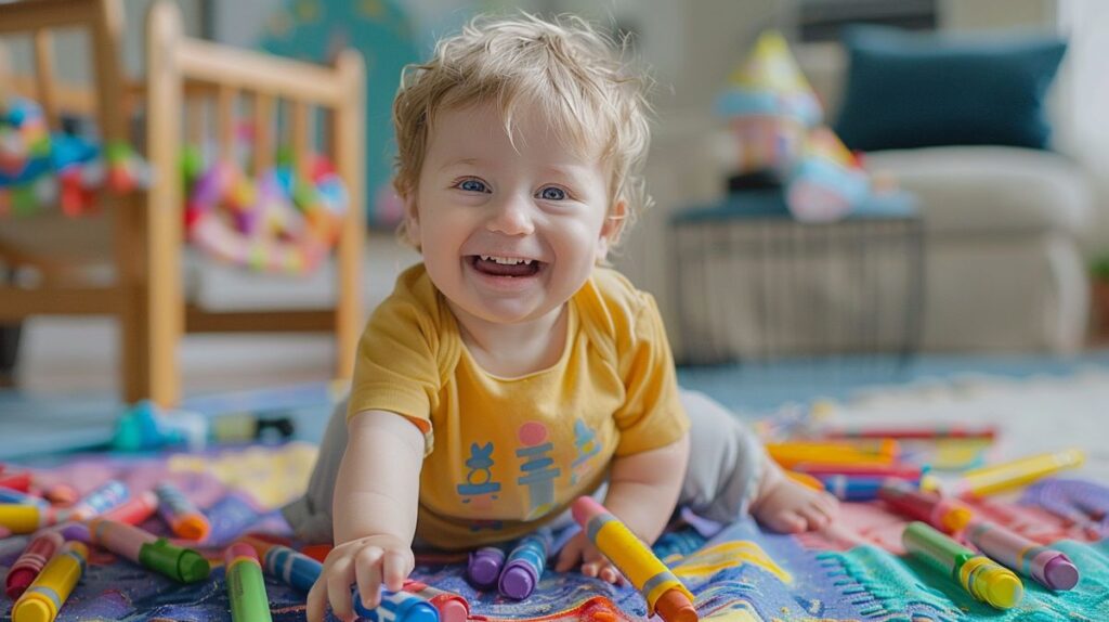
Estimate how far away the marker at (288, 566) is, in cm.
77.0
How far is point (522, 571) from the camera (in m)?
0.748
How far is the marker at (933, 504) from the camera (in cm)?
96.6
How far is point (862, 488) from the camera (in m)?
1.079
